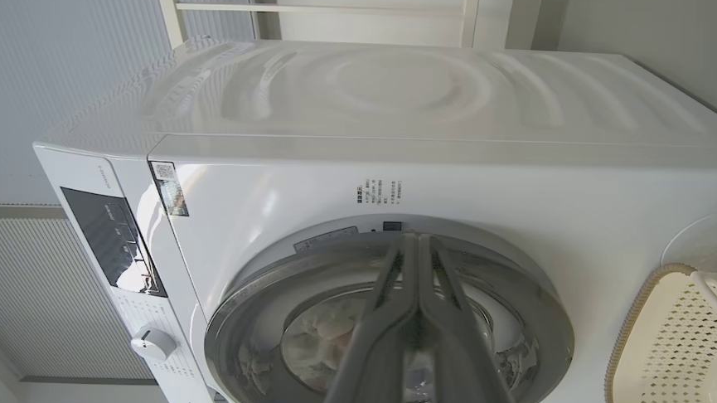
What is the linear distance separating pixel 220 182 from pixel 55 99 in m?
1.227

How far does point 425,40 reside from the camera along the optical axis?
114.4cm

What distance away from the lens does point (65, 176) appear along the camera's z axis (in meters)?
0.414

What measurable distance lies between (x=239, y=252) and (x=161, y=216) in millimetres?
83

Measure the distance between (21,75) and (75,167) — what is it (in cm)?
117.4

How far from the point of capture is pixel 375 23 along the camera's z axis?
3.736 ft

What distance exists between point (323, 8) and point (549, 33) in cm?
61.6

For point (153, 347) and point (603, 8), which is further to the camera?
point (603, 8)

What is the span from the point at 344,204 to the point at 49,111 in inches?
53.04

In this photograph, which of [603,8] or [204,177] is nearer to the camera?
[204,177]

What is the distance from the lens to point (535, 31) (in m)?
1.017

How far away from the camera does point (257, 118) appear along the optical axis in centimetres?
43.9

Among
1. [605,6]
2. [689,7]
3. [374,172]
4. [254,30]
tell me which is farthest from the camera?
[254,30]

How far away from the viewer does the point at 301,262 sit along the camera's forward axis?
393 mm

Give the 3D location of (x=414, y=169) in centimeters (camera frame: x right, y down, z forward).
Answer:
(5.2, -3.0, 37.3)

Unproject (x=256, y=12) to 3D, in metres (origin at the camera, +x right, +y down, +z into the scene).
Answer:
(-0.286, -0.533, 1.149)

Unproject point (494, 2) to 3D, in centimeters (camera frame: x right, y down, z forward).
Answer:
(38.7, -57.1, 109.7)

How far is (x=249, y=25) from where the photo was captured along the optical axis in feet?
3.825

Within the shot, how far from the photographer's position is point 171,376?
60.9cm

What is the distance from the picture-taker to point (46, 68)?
1.246 meters

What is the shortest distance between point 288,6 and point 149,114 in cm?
79.6

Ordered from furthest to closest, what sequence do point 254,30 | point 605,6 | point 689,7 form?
point 254,30 → point 605,6 → point 689,7
